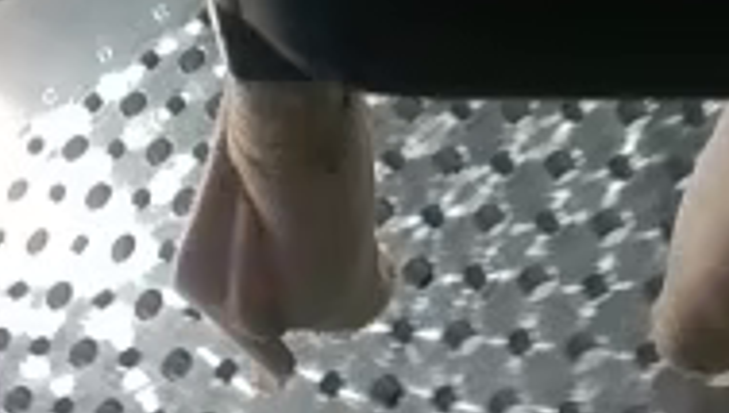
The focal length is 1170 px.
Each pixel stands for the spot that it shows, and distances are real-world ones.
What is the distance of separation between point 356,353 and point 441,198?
40 millimetres

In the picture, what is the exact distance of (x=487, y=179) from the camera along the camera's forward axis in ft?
0.88

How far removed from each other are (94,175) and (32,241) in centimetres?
2.4

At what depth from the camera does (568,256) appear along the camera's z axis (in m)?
0.25

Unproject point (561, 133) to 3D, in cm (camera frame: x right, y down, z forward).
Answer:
(4.5, -1.7, 26.4)

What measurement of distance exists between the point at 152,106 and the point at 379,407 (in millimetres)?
117

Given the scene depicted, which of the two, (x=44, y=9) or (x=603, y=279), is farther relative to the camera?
(x=44, y=9)

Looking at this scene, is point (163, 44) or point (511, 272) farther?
point (163, 44)

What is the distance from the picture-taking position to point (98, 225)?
313 mm

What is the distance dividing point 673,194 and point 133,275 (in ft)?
0.45

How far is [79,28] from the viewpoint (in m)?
0.35

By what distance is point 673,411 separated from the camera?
22.5 centimetres

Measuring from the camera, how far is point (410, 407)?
25.0cm

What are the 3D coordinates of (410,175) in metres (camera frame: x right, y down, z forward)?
(0.011, -0.007, 0.277)

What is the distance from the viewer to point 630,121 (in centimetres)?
25.7

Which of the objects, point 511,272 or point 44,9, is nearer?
point 511,272

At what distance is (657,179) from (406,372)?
6.8 cm

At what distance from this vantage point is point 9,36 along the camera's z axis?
36.4cm

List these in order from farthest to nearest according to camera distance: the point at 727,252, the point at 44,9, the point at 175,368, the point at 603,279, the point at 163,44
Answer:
1. the point at 44,9
2. the point at 163,44
3. the point at 175,368
4. the point at 603,279
5. the point at 727,252

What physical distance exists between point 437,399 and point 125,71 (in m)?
0.14

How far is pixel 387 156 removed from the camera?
0.28 m

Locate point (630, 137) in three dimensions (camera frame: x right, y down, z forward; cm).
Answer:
(5.9, -1.5, 25.5)

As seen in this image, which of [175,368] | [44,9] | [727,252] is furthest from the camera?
[44,9]
